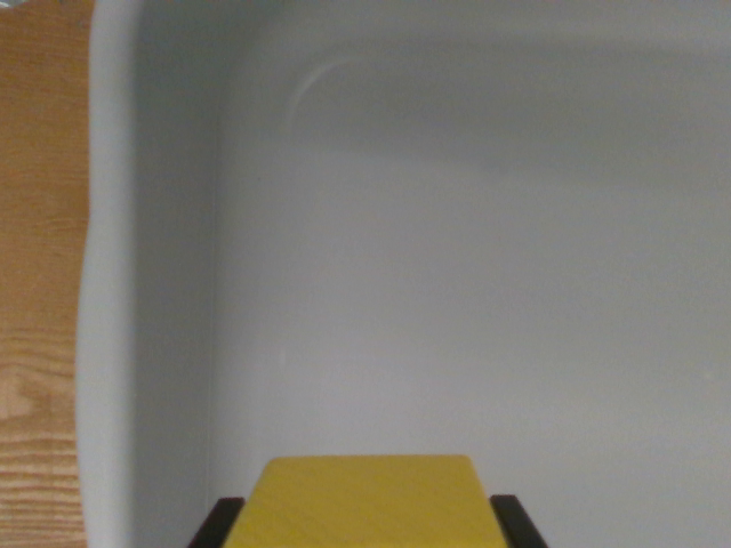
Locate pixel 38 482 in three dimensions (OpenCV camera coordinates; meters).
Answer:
(-0.190, 0.115, 0.404)

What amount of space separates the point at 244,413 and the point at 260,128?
6.15 inches

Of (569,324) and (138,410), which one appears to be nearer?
(138,410)

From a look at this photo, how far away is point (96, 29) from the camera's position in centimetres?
25.4

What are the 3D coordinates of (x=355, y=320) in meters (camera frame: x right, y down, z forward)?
(-0.008, 0.021, 0.383)

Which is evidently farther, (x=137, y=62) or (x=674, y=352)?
(x=674, y=352)

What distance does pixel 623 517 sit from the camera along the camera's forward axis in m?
0.393

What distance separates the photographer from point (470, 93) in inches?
14.68

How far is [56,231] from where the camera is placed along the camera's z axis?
1.273 feet

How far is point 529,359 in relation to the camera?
385mm

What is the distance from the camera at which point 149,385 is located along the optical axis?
0.288 metres

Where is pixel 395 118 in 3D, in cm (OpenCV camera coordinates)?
(1.4, -8.7, 37.4)

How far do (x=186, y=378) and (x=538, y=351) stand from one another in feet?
0.615

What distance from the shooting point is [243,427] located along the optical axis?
0.387m

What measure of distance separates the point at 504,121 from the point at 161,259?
194 mm

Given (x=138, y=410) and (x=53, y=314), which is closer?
(x=138, y=410)

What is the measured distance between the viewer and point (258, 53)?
36.8 cm

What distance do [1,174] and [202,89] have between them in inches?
5.21

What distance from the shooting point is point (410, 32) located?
1.212 ft

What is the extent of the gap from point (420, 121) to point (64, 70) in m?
0.194

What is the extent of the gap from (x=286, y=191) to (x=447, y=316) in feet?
0.366
